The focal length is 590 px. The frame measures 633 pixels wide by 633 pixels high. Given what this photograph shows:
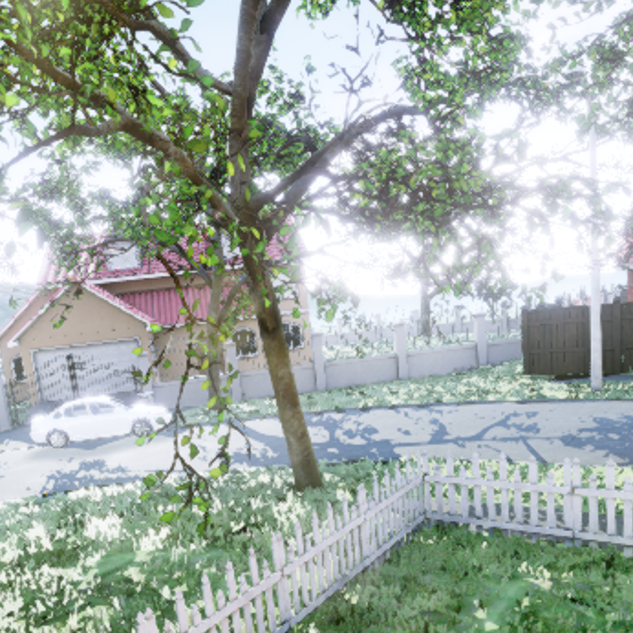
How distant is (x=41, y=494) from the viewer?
12.8 m

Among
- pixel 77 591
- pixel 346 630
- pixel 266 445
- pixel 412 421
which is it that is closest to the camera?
pixel 346 630

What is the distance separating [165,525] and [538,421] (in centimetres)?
1041

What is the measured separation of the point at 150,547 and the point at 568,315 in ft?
60.1

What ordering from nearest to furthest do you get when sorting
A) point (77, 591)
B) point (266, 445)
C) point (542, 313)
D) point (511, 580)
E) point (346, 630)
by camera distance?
point (346, 630)
point (511, 580)
point (77, 591)
point (266, 445)
point (542, 313)

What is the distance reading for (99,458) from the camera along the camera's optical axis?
1610cm

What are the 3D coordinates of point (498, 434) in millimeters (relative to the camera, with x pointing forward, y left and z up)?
(14590, -4470, -3019)

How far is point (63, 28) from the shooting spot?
9824 millimetres

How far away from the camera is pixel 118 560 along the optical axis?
7.91 meters

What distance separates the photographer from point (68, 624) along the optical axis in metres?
6.12

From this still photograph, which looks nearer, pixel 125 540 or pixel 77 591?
pixel 77 591

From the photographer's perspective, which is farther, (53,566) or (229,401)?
(53,566)

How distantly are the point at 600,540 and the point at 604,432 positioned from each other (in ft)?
23.8

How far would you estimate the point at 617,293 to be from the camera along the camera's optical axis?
41774 mm

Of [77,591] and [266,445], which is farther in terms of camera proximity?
[266,445]

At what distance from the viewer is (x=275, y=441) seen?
16135 millimetres

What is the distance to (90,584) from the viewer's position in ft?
22.7

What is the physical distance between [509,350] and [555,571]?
2139 cm

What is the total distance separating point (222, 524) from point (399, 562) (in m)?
3.11

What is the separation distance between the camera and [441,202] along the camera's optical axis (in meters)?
7.58

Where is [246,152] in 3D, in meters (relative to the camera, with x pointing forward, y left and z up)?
(10.59, 1.25, 2.68)

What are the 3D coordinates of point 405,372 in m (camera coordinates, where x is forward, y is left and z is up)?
(26.09, -3.84, -2.65)

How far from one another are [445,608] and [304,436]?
5368 mm
